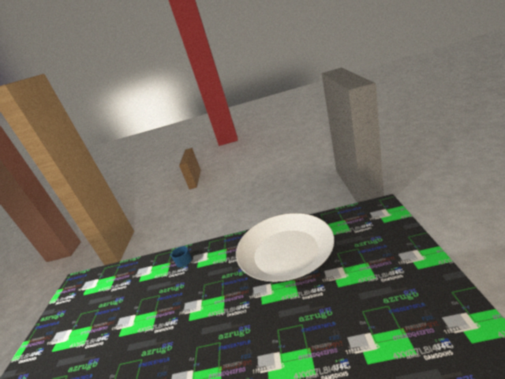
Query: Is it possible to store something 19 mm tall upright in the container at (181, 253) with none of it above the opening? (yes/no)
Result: yes
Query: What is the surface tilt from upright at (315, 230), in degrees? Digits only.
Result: 58
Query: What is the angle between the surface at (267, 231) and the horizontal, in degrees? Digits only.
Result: 31
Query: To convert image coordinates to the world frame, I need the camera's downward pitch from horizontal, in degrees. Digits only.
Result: 28
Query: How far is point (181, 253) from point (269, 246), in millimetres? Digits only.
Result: 286
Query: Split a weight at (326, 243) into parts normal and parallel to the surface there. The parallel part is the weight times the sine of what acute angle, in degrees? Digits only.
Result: 33
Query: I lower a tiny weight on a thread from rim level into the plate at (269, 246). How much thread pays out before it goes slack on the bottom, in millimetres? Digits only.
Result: 30
